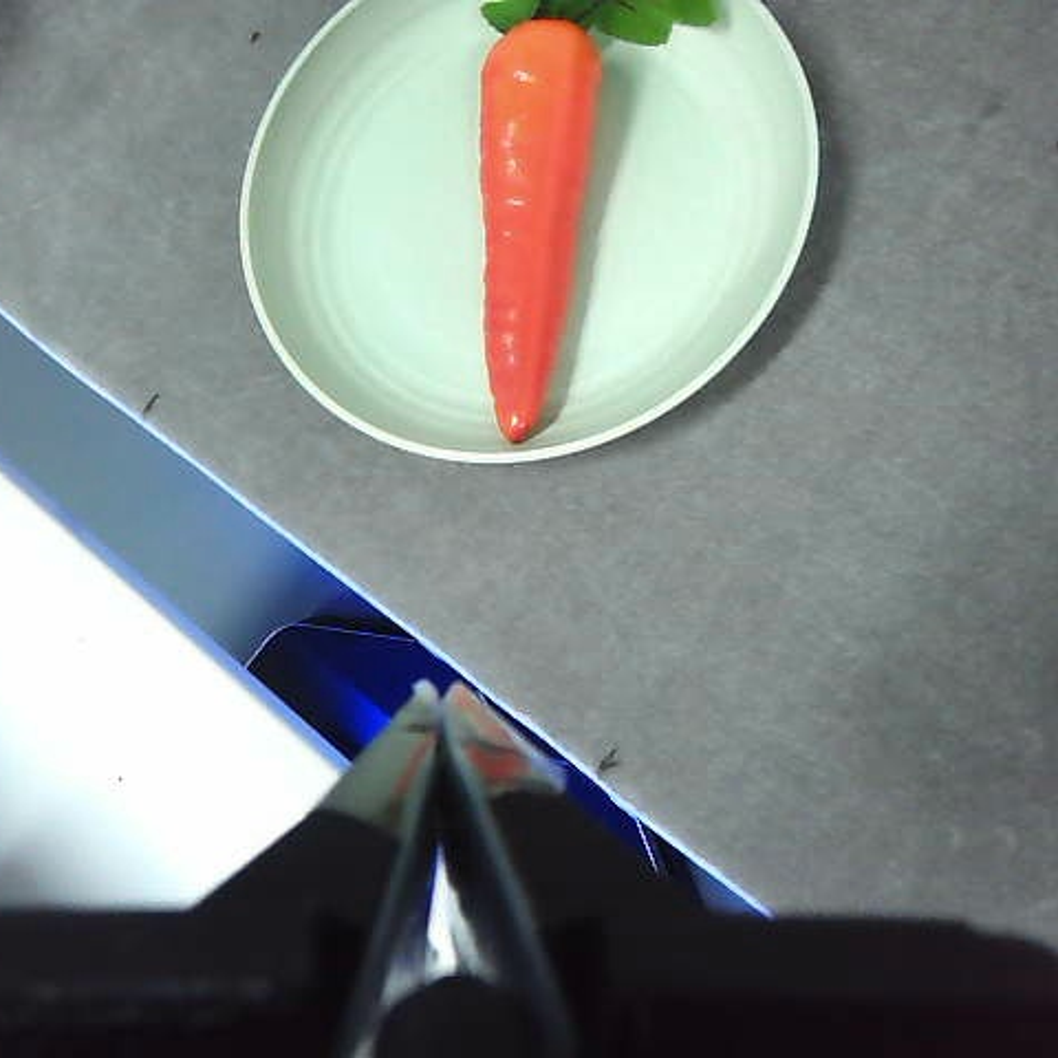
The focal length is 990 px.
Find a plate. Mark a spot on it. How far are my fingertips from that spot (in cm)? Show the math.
Where the fingertips would meet: pixel (442, 717), depth: about 13.4 cm
Plate: pixel (360, 203), depth: about 38.0 cm
Ahead = object depth - fingertip depth = 38.0 - 13.4 = 24.6 cm
Right of the fingertips: about -3.2 cm
Down from the fingertips: about -14.9 cm
Straight-line distance = sqrt(ahead^2 + right^2 + down^2) = sqrt(24.6^2 + (-3.2)^2 + (-14.9)^2) = 28.9 cm
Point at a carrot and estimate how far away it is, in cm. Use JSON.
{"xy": [541, 82], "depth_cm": 32.6}
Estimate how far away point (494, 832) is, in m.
0.09
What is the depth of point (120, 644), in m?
0.38
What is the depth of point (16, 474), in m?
0.40
